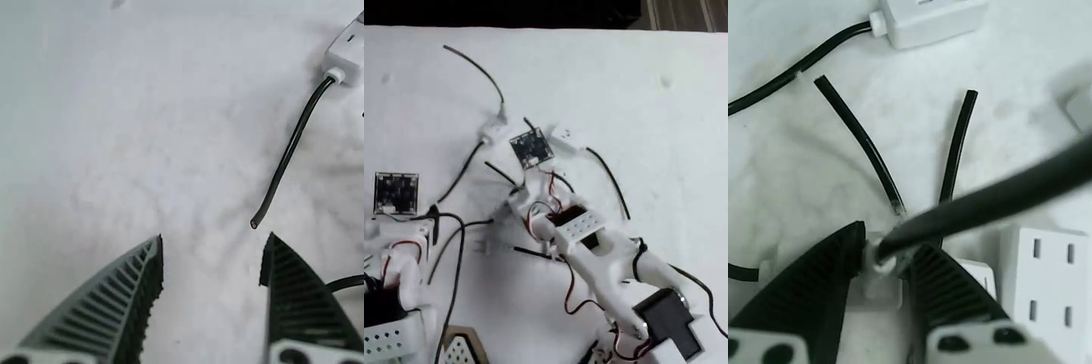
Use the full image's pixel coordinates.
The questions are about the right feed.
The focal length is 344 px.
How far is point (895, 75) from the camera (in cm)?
16.9
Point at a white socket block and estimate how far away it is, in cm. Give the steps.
Location: (1042, 291)
Edge pixels: (998, 293), (1086, 296)
Apparent size = √((1086 − 998)² + (296 − 293)²) = 88 px
Real size ≈ 3.1 cm
Depth = focal length × real size ÷ apparent size = 344 × 3.1 ÷ 88 = 12.1 cm
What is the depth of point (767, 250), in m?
0.153
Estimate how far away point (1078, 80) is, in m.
0.162
